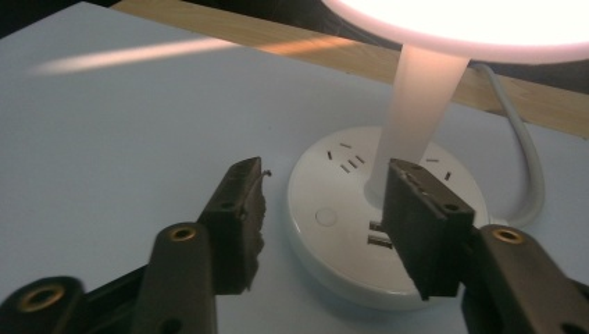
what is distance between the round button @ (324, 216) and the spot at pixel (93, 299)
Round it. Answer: 12 cm
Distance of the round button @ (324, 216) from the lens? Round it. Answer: 17 cm
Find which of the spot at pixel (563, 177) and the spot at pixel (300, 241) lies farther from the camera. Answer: the spot at pixel (563, 177)
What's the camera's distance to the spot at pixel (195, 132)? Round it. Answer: 25 cm
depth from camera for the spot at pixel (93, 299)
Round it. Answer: 6 cm
